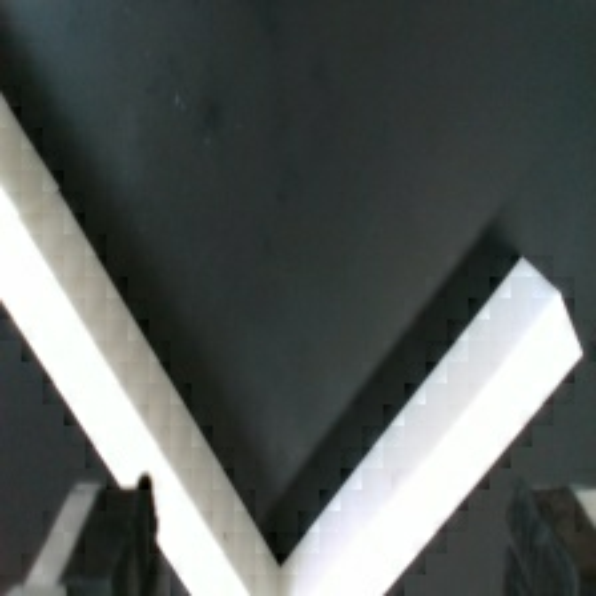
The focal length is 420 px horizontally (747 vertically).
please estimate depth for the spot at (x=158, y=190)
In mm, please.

approximately 189 mm

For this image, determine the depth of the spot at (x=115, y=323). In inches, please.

approximately 7.4 in

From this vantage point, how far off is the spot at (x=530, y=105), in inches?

approximately 7.4 in

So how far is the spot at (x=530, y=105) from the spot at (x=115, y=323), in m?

approximately 0.192 m

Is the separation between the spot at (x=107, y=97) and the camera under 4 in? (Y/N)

N

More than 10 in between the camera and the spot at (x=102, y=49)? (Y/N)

N

